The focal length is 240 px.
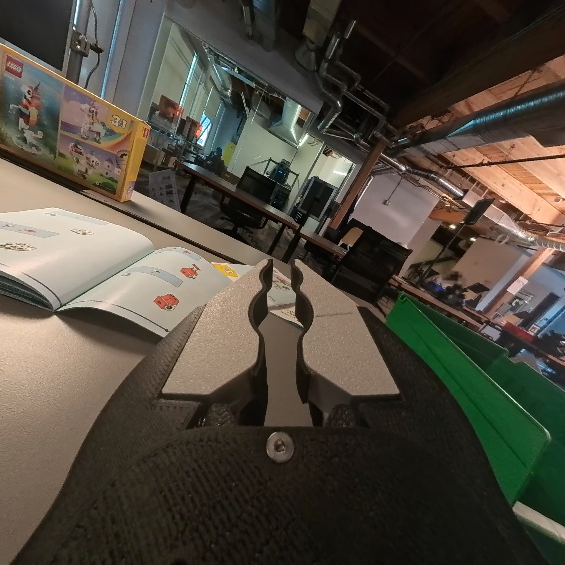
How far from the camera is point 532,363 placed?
2998 millimetres

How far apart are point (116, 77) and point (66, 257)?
18.294 ft

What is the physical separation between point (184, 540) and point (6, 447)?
129 millimetres

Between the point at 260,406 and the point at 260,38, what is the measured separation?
544.8cm

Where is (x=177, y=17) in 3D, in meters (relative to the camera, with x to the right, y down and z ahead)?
(-1.689, -4.272, 3.817)

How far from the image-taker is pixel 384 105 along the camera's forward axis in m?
4.091

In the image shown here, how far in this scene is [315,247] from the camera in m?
2.416

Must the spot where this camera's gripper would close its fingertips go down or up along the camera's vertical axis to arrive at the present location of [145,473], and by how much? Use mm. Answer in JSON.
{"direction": "down", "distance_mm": 51}

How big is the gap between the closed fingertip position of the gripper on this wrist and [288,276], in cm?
37.6

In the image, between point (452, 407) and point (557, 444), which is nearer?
point (452, 407)

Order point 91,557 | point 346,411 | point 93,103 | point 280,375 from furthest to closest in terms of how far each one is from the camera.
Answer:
point 93,103 → point 280,375 → point 346,411 → point 91,557

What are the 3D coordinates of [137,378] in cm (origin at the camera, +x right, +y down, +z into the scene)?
(-4.2, 2.8, 6.9)

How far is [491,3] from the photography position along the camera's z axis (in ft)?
6.889

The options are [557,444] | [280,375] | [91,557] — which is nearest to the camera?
[91,557]

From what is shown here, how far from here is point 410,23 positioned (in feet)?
9.680

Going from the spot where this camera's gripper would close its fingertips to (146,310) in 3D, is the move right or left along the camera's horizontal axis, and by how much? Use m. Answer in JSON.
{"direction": "left", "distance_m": 0.114}

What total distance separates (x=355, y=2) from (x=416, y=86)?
158.2 cm

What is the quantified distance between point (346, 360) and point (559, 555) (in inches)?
8.91

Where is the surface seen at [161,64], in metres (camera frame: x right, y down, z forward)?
(-2.136, -3.849, 4.181)

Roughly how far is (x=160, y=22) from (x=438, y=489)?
5.923 metres

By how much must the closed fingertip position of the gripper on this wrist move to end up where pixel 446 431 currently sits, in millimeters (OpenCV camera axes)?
(39, 49, -97)

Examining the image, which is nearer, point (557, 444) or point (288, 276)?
point (557, 444)

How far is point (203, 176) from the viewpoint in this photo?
2.090m

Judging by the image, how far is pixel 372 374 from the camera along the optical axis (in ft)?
0.228

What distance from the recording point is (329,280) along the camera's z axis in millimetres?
2119

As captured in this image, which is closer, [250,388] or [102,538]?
[102,538]

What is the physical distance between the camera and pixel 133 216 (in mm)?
410
